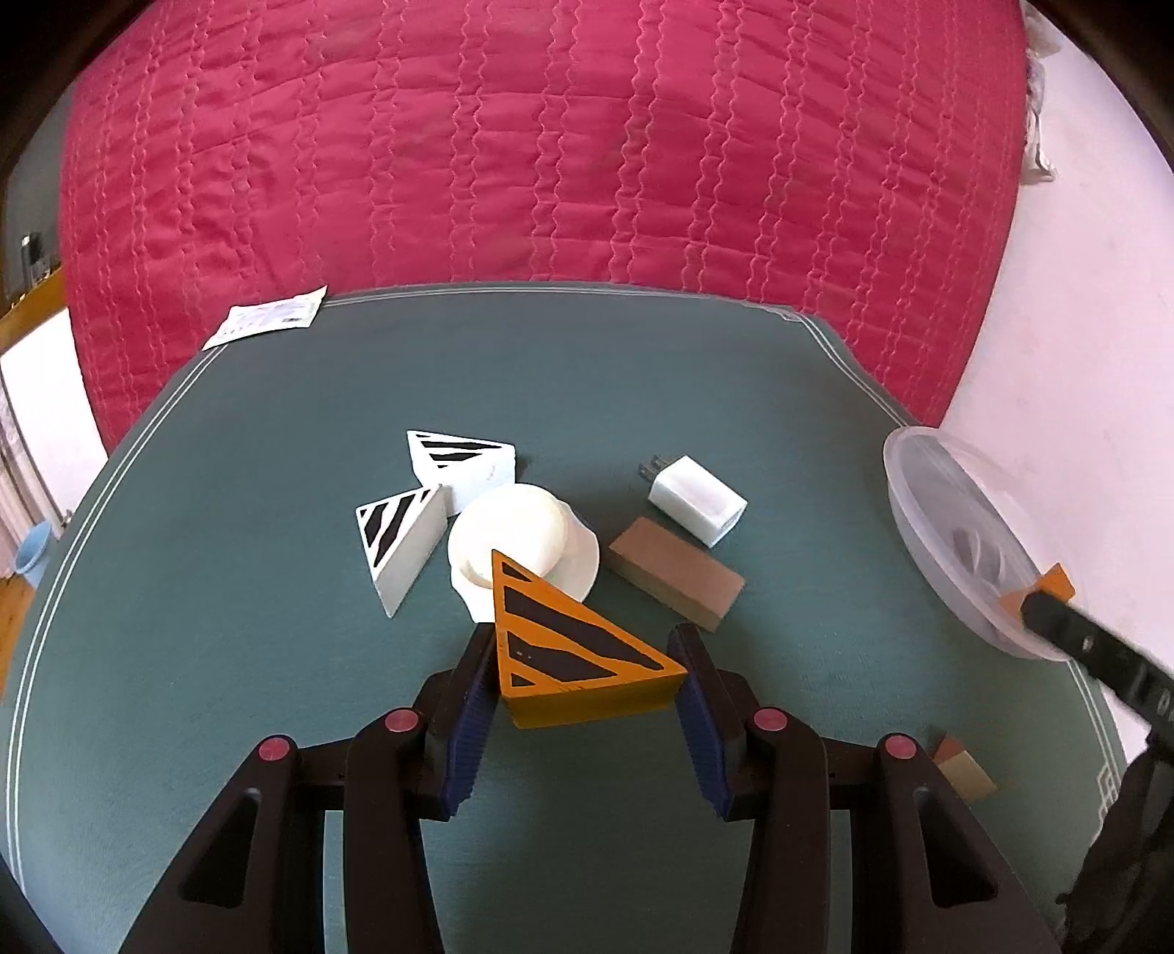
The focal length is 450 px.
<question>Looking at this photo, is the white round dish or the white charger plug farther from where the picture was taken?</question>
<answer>the white charger plug</answer>
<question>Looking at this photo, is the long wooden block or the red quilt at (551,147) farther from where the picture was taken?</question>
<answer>the red quilt</answer>
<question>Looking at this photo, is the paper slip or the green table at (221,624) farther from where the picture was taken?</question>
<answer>the paper slip</answer>
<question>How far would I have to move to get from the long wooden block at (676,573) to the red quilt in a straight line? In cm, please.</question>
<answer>50.0 cm</answer>
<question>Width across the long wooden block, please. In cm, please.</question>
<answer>3.0 cm</answer>
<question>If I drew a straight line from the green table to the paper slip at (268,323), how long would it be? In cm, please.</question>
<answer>39.0 cm</answer>
